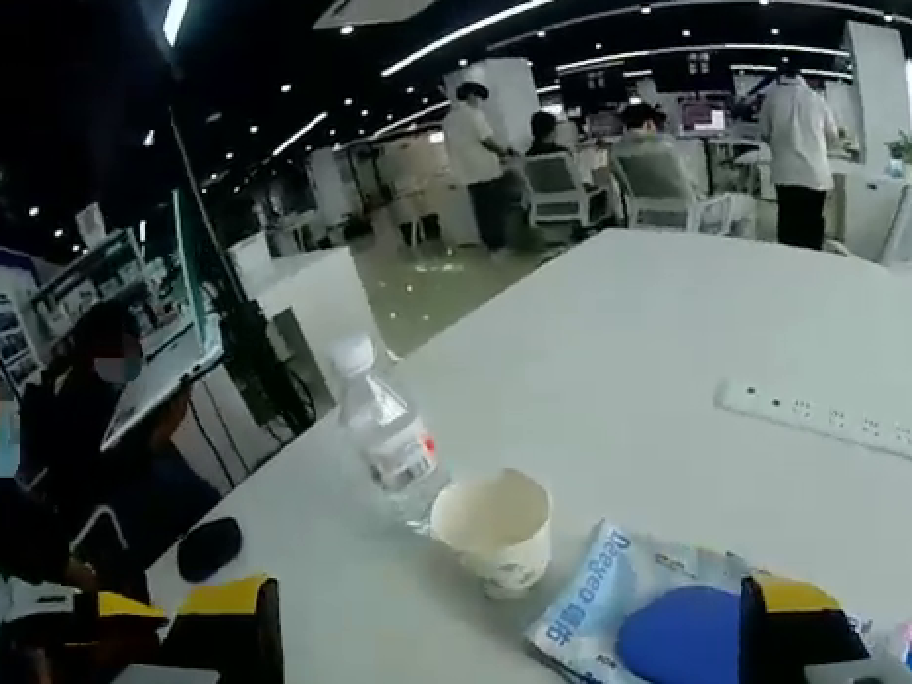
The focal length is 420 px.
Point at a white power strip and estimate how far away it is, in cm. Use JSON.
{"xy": [791, 413], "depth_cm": 34.7}
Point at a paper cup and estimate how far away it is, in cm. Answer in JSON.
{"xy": [490, 519], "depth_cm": 25.4}
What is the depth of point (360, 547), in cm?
34.3
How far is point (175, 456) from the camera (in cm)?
123.9
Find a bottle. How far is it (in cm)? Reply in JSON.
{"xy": [380, 421], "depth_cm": 27.6}
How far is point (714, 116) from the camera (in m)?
2.157
